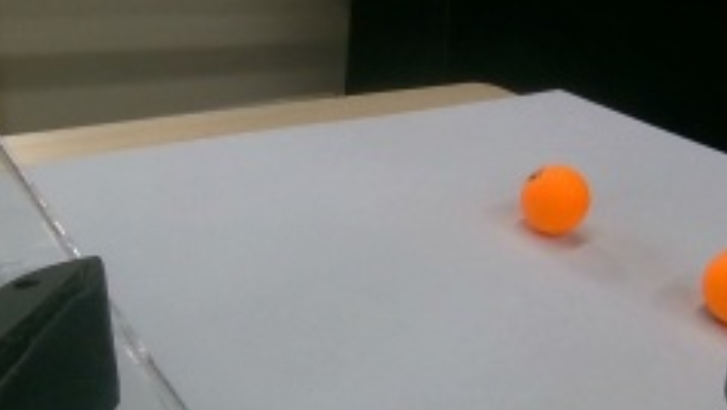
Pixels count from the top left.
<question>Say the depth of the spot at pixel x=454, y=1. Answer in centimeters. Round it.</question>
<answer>Depth: 149 cm.</answer>
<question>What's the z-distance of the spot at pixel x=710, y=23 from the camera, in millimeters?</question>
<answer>Close to 985 mm.</answer>
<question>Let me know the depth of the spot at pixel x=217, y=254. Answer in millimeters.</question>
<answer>I'd say 334 mm.</answer>
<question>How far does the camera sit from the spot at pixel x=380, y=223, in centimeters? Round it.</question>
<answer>The camera is 39 cm from the spot at pixel x=380, y=223.</answer>
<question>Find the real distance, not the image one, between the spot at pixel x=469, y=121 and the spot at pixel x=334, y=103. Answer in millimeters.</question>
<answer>Around 135 mm.</answer>
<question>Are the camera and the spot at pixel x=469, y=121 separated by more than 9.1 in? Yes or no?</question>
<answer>yes</answer>
